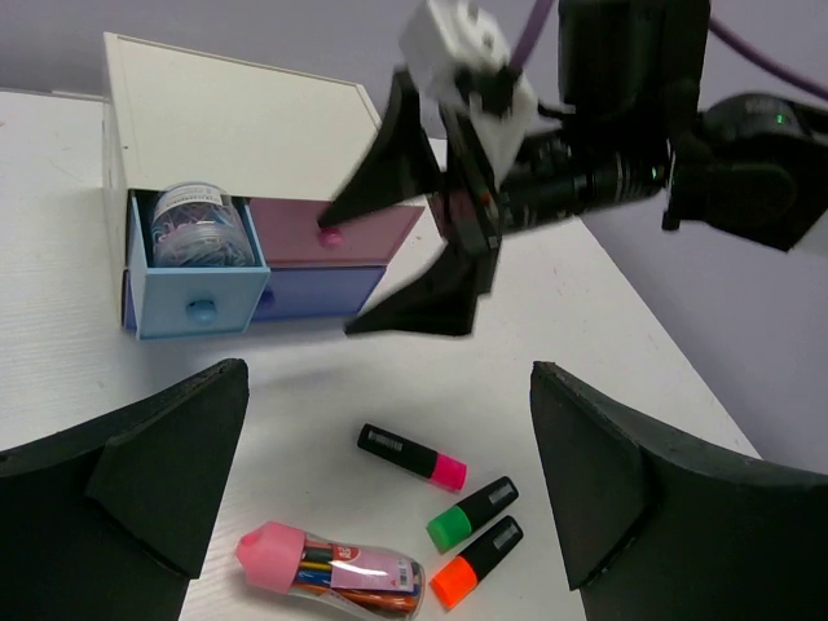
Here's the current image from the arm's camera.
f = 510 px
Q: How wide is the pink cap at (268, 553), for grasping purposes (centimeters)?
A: 4.2
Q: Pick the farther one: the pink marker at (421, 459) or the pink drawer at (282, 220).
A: pink marker
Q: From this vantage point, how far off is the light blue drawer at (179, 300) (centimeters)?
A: 32.0
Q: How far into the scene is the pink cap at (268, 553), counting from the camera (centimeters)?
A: 34.0
